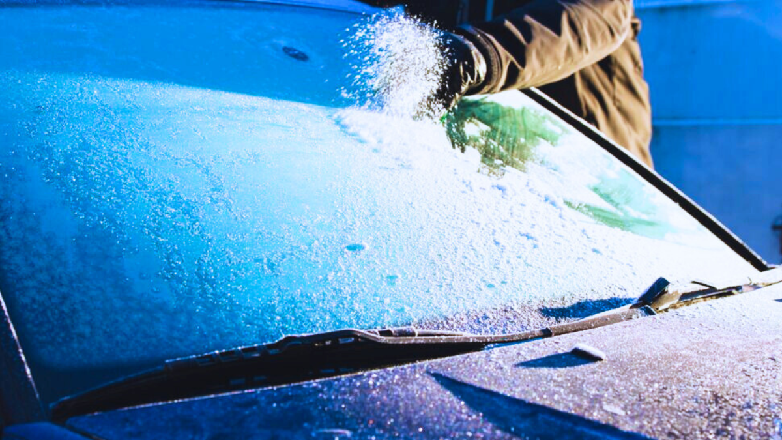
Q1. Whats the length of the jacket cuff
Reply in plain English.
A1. Based on the photo, the length of the jacket cuff is estimated at 0.13 m.

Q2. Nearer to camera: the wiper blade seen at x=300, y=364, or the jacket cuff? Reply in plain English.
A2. Of the jacket cuff and the wiper blade seen at x=300, y=364, the one nearer the lens is the wiper blade.

